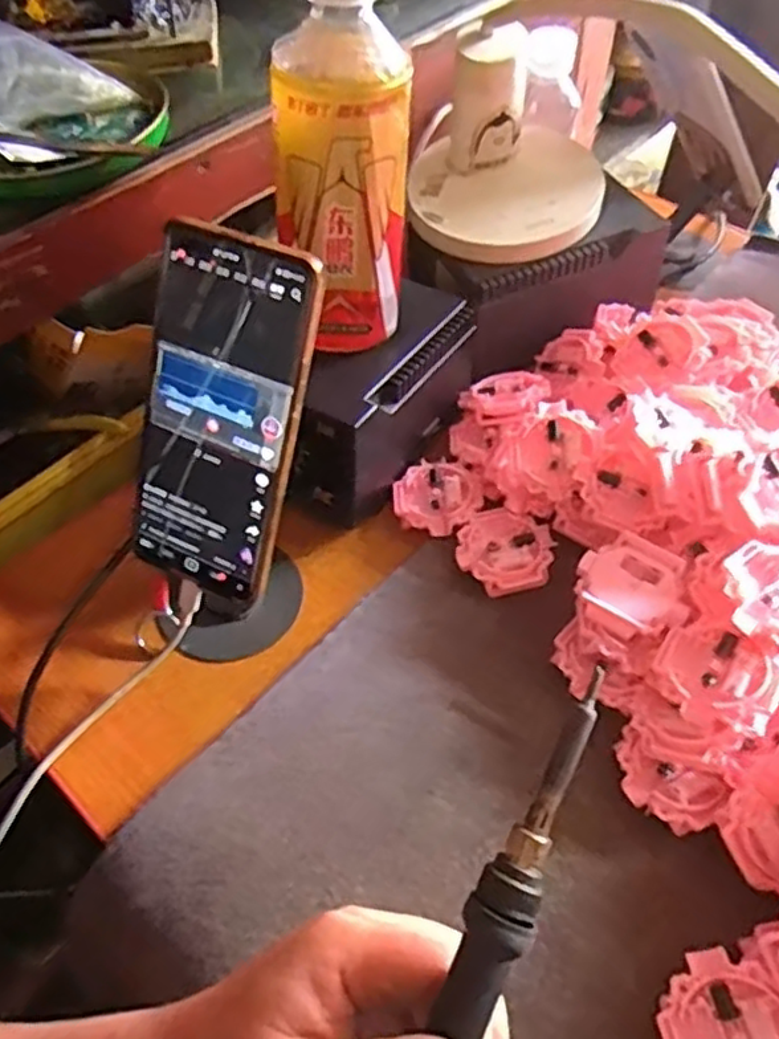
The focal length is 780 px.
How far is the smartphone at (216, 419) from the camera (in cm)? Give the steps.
Edges: (276, 243), (213, 611)
Real size across the line of sight ≈ 16.9 cm
Apparent size = √((276 - 213)² + (611 - 243)²) = 373 px
Distance = focal length × real size / apparent size = 780 × 16.9 / 373 = 35.3 cm
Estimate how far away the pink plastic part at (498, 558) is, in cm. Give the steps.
Edges: (454, 552), (553, 552)
Real size across the line of sight ≈ 5.6 cm
Apparent size = 553 - 454 = 99 px
Distance = focal length × real size / apparent size = 780 × 5.6 / 99 = 44.1 cm
